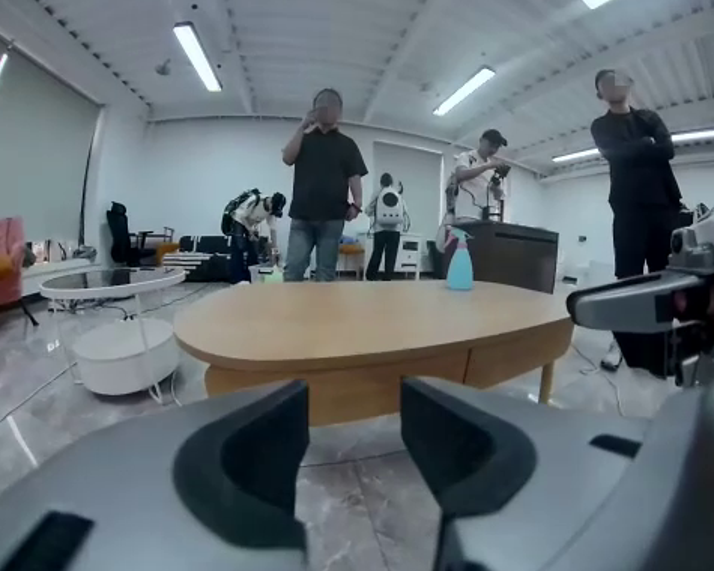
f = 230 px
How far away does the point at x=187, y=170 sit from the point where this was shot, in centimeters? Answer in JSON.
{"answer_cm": 282.7}
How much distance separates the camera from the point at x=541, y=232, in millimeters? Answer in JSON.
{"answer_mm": 1262}
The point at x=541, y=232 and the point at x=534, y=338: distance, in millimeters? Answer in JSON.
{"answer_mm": 1353}
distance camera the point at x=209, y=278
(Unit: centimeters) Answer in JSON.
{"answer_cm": 270.2}
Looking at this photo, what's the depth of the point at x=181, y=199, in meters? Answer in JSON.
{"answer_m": 2.888}
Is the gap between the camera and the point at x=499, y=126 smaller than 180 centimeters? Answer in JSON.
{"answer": false}
